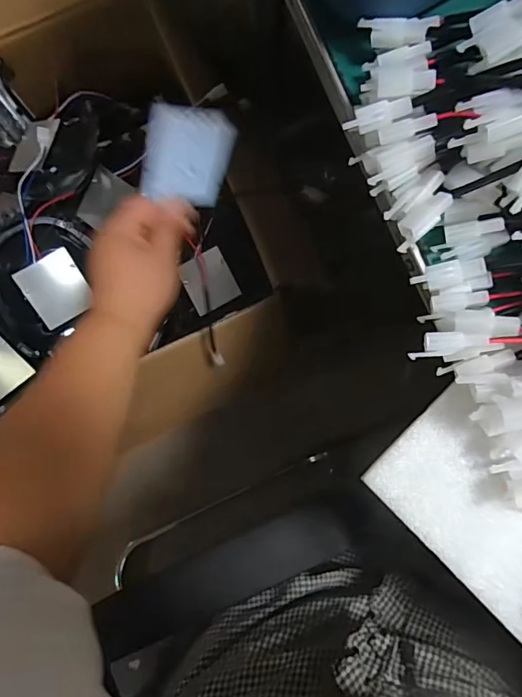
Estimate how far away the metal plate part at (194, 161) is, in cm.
38.2
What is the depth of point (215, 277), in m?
0.61
